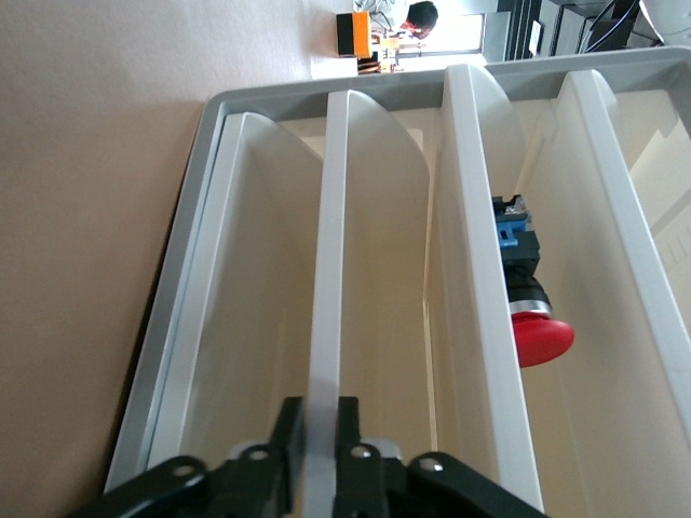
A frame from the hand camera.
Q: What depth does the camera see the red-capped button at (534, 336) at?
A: About 18.2 cm from the camera.
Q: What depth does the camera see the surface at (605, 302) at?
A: About 19.8 cm from the camera.
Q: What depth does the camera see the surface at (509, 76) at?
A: About 24.5 cm from the camera.
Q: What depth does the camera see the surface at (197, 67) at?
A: About 25.5 cm from the camera.
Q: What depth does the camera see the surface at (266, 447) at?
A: About 12.1 cm from the camera.
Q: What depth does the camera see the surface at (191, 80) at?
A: About 24.7 cm from the camera.
